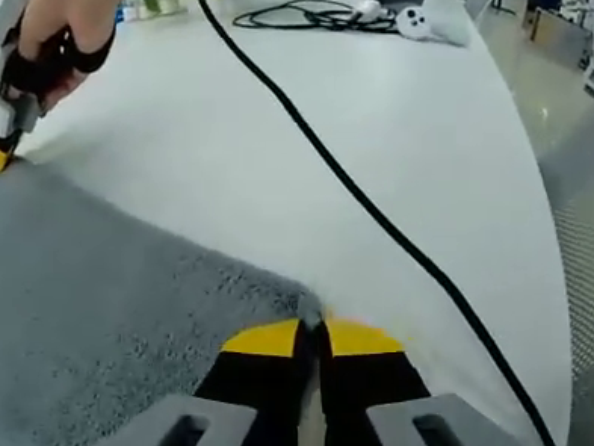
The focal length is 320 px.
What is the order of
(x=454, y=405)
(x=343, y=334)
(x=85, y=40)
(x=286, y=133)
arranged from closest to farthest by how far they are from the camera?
(x=454, y=405) → (x=343, y=334) → (x=85, y=40) → (x=286, y=133)

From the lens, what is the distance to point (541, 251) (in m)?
0.155

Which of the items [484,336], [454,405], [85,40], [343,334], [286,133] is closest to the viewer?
[454,405]

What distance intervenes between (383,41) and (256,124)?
319 mm

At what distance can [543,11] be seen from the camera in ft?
10.785

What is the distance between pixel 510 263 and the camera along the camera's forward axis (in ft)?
0.495

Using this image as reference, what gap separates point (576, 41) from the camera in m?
3.212

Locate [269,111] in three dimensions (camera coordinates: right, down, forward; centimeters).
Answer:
(-2.4, -9.2, 25.6)

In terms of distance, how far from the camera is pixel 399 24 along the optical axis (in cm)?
44.4

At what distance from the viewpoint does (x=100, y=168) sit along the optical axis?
0.659 feet

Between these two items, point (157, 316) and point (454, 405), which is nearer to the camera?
point (454, 405)

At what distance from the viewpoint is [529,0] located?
3.754 meters

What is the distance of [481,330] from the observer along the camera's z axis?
4.96 inches

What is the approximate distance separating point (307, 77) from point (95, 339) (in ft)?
0.975

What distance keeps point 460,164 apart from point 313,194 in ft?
0.378

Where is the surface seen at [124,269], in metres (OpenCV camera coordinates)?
(-0.085, 0.025, 0.141)

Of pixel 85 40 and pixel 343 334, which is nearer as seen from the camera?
pixel 343 334

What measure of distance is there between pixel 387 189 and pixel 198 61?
295 mm

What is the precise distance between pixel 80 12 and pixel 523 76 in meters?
4.013

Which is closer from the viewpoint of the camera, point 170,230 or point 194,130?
point 170,230

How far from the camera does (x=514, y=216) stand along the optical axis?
17.4 cm

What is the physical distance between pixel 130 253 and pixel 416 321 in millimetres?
140

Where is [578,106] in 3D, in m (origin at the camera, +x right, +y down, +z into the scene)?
(2.955, -1.108, 2.232)
